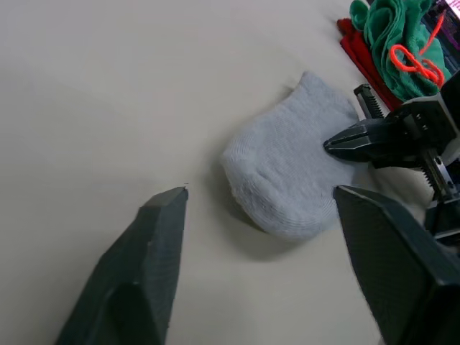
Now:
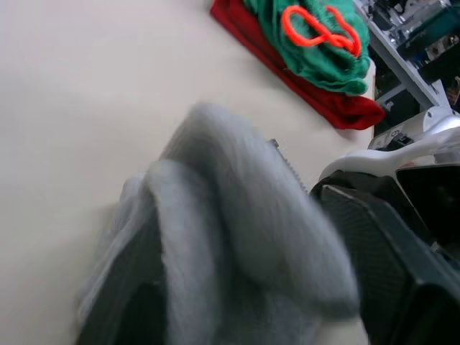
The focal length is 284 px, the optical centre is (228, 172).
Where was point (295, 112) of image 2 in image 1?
hidden
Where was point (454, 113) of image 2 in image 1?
out of view
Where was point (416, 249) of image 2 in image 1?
on the gripper
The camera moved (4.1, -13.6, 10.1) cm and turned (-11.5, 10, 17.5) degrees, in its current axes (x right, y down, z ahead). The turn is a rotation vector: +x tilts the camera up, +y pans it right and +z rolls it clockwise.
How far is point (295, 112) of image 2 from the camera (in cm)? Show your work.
In image 1: hidden, so can't triangulate
Estimated depth ≈ 29.1 cm
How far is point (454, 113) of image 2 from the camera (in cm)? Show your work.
In image 1: out of view, so can't triangulate
Estimated depth ≈ 18.3 cm
